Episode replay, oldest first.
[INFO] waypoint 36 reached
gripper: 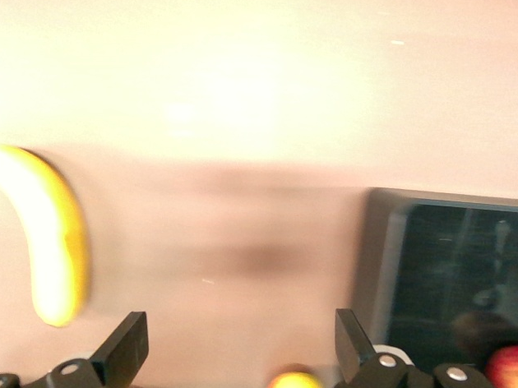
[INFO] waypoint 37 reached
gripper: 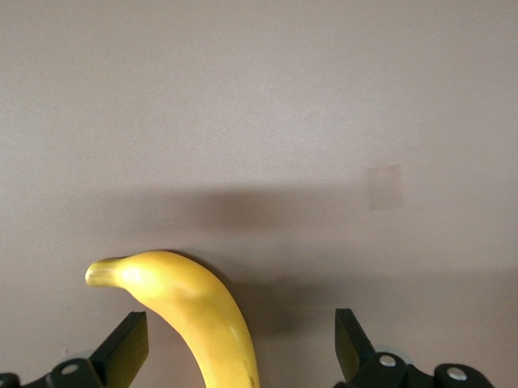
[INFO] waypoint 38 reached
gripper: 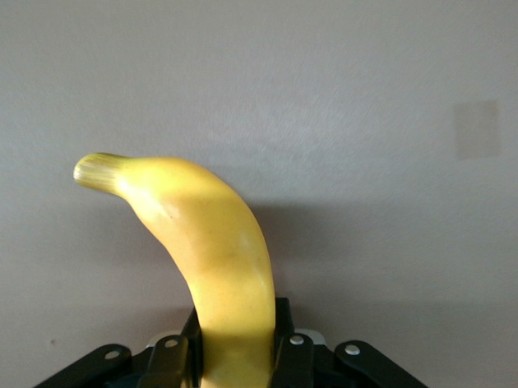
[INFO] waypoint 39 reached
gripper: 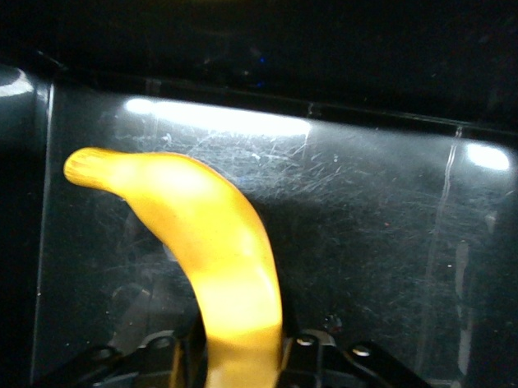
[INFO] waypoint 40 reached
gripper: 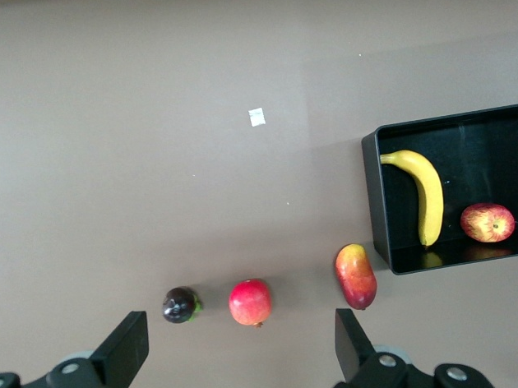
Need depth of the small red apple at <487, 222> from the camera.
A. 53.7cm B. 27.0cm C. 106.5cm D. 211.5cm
A
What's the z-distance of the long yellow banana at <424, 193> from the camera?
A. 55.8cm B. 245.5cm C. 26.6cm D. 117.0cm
A
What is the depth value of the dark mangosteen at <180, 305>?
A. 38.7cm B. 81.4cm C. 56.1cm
C
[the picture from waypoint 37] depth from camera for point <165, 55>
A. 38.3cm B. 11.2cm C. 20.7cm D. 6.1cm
C
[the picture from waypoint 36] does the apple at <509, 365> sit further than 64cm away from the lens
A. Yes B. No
B
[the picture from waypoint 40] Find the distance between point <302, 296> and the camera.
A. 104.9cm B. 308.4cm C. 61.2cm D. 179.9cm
C
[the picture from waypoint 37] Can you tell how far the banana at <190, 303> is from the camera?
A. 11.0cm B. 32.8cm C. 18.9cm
C
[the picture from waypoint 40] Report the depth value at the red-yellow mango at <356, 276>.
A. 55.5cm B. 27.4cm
A
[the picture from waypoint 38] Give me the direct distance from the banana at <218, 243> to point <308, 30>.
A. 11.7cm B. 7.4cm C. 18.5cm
A
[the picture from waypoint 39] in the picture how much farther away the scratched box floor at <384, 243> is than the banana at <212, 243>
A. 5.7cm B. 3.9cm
B
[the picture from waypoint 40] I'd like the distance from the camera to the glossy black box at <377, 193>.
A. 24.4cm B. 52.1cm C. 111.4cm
B
